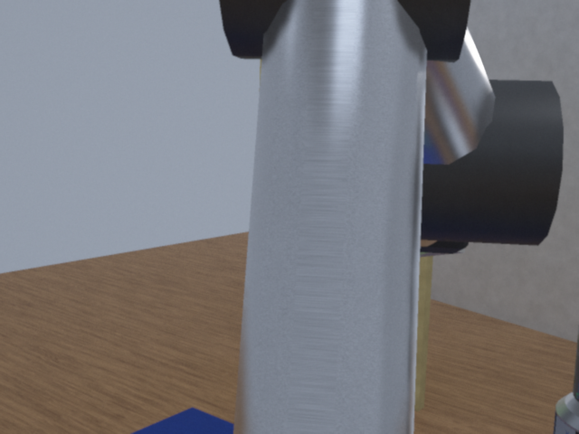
Is the spot at pixel column 567, row 99 farther from the camera than the spot at pixel column 270, row 235?
Answer:
yes
Depth to the spot at pixel column 361, row 247, please. In centimetres, please. No need to be exact. Digits only.
Answer:
21
Can you estimate how far the spot at pixel column 567, row 99 is from the spot at pixel column 536, row 136 in centimetres? No need to be exact. Digits only.
Answer:
346
Is the spot at pixel column 403, row 420 out past 49 cm from the camera?
Answer:
no
